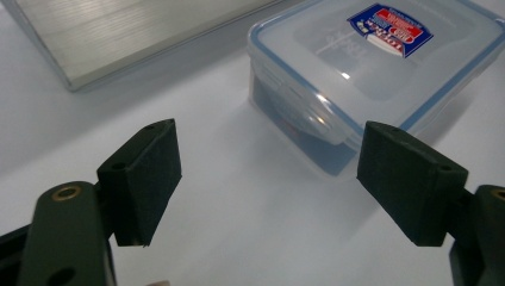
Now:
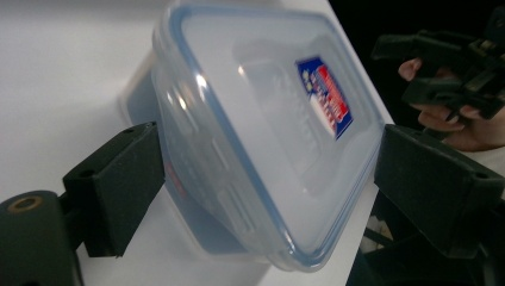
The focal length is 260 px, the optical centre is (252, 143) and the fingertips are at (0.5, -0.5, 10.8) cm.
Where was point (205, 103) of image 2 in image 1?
[279, 68]
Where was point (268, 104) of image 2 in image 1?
[324, 54]
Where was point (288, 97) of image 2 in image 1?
[343, 44]
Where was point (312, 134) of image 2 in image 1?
[373, 61]
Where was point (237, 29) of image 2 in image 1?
[294, 22]
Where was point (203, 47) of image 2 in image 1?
[272, 41]
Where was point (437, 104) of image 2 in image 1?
out of view
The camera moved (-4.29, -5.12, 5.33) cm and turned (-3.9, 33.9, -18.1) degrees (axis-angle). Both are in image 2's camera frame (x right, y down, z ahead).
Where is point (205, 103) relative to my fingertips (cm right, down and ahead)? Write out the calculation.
Match in image 1: (279, 68)
Lens distortion: small
Without the rotation = (279, 68) rotated by (3.9, -33.9, 18.1) degrees = (146, 27)
Parallax in y = 27 - 103 = -76 px
Pixels from centre = 27 - 143 = -116 px
Depth = (focal length * move down - pixels from centre * move ahead) / parallax = (260 * (-5.12) - (-116) * 5.33) / (-76) = (-1331.2 - (-618.28)) / (-76) = -712.92 / (-76) = 9.4 cm
Right of the camera = (x - centre x) * depth / focal length = (205 - 252) * 9.4 / 260 = -1.7 cm
Down from the camera = (y - centre y) * depth / focal length = (103 - 143) * 9.4 / 260 = -1.4 cm
Offset = (right, down, depth) - fingertips = (-1.7, -1.4, 9.4) - (0.5, -0.5, 10.8) = (-2.2, -0.9, -1.4) cm
If I closed now, would that point be between the fingertips? maybe
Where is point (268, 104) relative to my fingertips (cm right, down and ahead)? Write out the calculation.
Match in image 1: (324, 54)
Lens distortion: small
Without the rotation = (324, 54) rotated by (3.9, -33.9, 18.1) degrees = (196, 38)
Parallax in x = 196 - 268 = -72 px
Pixels from centre = 196 - 252 = -56 px
Depth = (focal length * move right - pixels from centre * move ahead) / parallax = (260 * (-4.29) - (-56) * 5.33) / (-72) = (-1115.4 - (-298.48)) / (-72) = -816.92 / (-72) = 11.3 cm
Right of the camera = (x - centre x) * depth / focal length = (268 - 252) * 11.3 / 260 = 0.7 cm
Down from the camera = (y - centre y) * depth / focal length = (104 - 143) * 11.3 / 260 = -1.7 cm
Offset = (right, down, depth) - fingertips = (0.7, -1.7, 11.3) - (0.5, -0.5, 10.8) = (0.2, -1.2, 0.5) cm
If I closed now, would that point be between the fingertips? maybe
